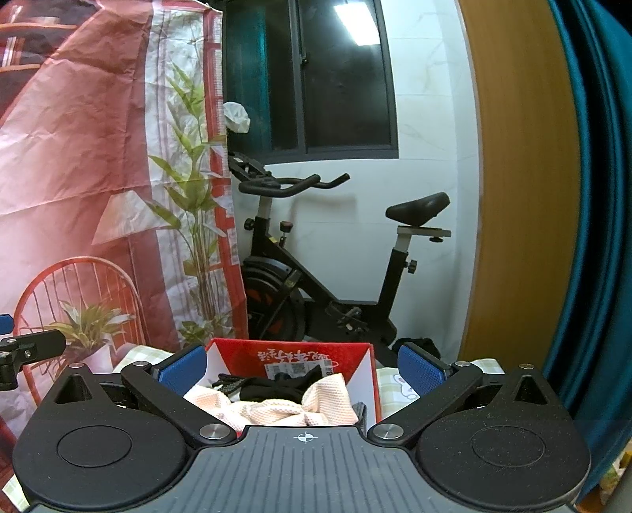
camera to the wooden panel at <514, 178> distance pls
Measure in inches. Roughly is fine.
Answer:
22
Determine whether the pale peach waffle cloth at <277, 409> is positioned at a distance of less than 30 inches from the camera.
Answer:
Yes.
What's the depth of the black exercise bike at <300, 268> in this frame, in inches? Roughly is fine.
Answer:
49
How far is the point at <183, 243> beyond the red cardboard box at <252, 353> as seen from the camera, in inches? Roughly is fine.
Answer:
14
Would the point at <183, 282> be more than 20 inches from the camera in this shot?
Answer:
Yes.
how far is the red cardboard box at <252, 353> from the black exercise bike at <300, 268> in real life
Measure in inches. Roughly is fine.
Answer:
29
